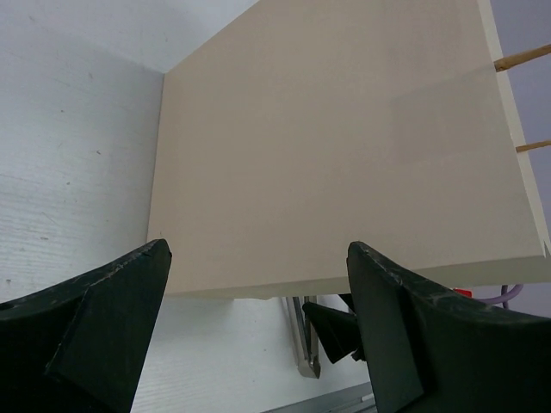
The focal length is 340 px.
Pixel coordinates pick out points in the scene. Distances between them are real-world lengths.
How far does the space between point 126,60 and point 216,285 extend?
0.28 m

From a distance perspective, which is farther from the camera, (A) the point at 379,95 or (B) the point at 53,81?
(B) the point at 53,81

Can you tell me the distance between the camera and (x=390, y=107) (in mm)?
184

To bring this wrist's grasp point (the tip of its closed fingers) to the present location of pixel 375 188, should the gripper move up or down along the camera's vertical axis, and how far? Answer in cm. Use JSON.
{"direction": "up", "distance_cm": 2.8}

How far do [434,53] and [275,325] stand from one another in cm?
36.9

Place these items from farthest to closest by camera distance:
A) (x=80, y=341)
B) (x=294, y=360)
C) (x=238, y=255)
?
(x=294, y=360)
(x=238, y=255)
(x=80, y=341)

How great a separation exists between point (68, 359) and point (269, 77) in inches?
9.32

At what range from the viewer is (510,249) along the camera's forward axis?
0.13 m

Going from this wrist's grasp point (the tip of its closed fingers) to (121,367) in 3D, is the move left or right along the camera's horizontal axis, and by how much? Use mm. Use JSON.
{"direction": "left", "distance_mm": 40}

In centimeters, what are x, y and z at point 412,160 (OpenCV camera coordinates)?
(7.2, -2.5, 16.8)

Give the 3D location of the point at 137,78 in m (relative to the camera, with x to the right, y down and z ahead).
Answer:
(-0.147, -0.147, 0.376)

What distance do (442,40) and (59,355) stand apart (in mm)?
208

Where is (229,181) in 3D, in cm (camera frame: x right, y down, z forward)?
(-3.1, -2.2, 26.4)

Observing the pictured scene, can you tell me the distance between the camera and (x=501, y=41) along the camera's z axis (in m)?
0.77

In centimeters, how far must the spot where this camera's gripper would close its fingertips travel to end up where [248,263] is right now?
8.1

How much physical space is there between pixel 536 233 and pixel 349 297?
1.303 ft

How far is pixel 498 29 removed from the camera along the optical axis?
73.2 centimetres

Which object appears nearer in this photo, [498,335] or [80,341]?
[498,335]

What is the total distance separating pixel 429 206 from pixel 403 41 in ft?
0.33

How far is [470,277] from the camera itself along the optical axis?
16.8 cm

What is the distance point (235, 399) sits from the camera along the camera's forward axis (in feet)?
1.25

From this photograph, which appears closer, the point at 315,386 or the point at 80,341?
the point at 80,341

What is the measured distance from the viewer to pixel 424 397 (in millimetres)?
77

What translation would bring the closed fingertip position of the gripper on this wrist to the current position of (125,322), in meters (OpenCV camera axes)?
(-0.040, 0.019, -0.043)

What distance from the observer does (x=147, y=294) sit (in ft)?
0.41

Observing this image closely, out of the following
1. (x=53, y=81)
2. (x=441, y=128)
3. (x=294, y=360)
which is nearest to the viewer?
(x=441, y=128)

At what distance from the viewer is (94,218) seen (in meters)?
0.31
